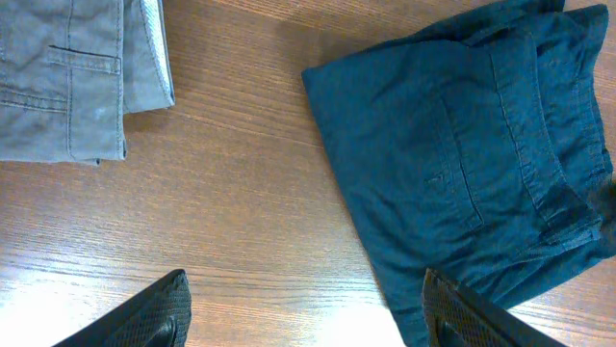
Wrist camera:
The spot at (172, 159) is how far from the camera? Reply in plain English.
The z-distance from the camera to the spot at (172, 159) is 28.7 centimeters.

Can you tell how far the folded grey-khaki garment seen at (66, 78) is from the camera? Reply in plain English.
Seen from the camera, the folded grey-khaki garment seen at (66, 78) lies at a depth of 22.5 centimeters.

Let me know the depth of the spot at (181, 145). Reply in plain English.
The spot at (181, 145) is at a depth of 28.6 centimeters.

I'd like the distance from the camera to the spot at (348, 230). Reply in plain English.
The spot at (348, 230) has a depth from the camera of 32.2 centimeters.

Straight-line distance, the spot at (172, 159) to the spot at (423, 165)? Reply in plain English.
Going straight from the spot at (172, 159) to the spot at (423, 165) covers 23.5 centimeters.

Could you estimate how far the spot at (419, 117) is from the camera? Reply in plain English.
The image puts the spot at (419, 117) at a depth of 29.4 centimeters.

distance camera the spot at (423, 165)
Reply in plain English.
The depth of the spot at (423, 165) is 30.0 centimeters.

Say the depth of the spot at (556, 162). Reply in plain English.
From the lens, the spot at (556, 162) is about 32.4 centimeters away.

